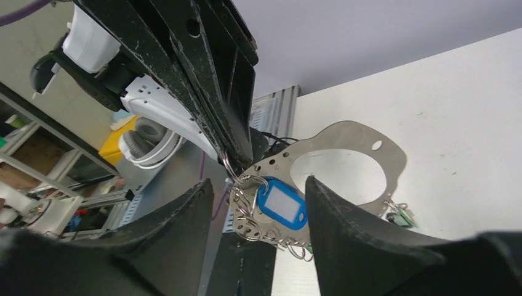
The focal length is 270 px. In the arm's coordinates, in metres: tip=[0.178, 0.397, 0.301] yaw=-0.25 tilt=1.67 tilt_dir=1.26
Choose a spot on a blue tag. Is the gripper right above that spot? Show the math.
Blue tag: pixel (281, 205)
Where the gripper would land: (286, 213)
Gap right in the image ≈ -0.001 m
Gap up in the image ≈ 0.005 m
Image right, in the arm's axes = (cos(yaw), sin(yaw)) = (cos(-0.25), sin(-0.25)) = (0.969, -0.247)
Image up, in the arm's axes = (-sin(yaw), cos(yaw)) = (0.247, 0.969)
Move = gap right · image right + gap up · image up = -0.001 · (0.969, -0.247) + 0.005 · (0.247, 0.969) = (0.000, 0.005) m
New position = tip + move = (0.178, 0.397) + (0.000, 0.005) = (0.178, 0.402) m
Length of the move = √(0.000² + 0.005²) = 0.005 m
Lined up (within 0.02 m)? 0.005 < 0.02, so yes
